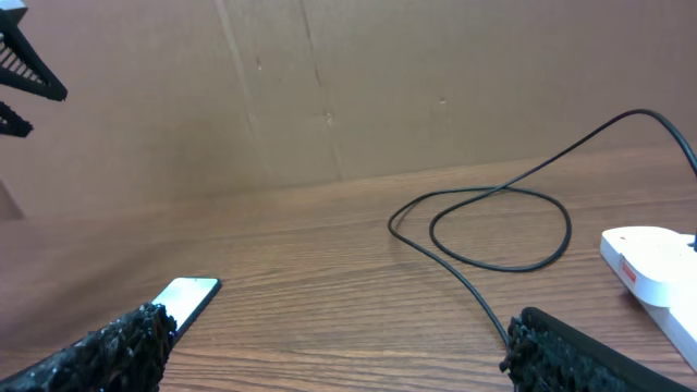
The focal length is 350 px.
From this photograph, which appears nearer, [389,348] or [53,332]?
[389,348]

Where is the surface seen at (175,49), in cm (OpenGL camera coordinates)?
(-29.3, 25.1, -60.7)

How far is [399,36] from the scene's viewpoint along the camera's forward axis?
0.536 m

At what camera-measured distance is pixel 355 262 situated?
424 millimetres

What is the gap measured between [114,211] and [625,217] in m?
0.907

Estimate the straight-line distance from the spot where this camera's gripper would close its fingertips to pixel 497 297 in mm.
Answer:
282

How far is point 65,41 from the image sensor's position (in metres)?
0.636

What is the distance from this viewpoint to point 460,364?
0.911 ft

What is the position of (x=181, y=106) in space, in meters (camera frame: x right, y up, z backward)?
(-0.304, 0.164, -0.651)

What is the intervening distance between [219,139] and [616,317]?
0.632 meters

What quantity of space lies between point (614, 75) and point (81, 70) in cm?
90.1

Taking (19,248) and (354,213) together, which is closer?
(354,213)

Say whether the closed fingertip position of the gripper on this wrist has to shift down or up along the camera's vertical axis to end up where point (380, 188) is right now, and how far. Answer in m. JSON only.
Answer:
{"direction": "up", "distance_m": 0.044}

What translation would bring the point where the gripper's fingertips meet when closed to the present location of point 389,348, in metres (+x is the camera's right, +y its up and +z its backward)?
(0.038, -0.099, -0.210)

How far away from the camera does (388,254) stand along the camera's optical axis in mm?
427

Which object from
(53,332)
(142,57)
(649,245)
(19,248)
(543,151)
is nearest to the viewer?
(649,245)

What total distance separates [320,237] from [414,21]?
34.8 centimetres

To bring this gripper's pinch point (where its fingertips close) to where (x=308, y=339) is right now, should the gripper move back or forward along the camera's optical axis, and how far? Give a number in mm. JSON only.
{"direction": "forward", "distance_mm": 240}

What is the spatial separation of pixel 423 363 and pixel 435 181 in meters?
0.341

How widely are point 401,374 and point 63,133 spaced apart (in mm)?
818

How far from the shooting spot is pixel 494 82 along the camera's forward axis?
0.540m

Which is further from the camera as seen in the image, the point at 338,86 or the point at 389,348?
the point at 338,86

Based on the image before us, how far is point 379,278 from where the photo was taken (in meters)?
0.390

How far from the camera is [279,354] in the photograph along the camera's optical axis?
325 millimetres

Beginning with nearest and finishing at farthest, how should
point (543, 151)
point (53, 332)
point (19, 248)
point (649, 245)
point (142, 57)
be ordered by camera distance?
1. point (649, 245)
2. point (53, 332)
3. point (543, 151)
4. point (142, 57)
5. point (19, 248)

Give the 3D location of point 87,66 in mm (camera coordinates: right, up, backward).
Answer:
(-479, 237, -651)

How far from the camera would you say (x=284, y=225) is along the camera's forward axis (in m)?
0.549
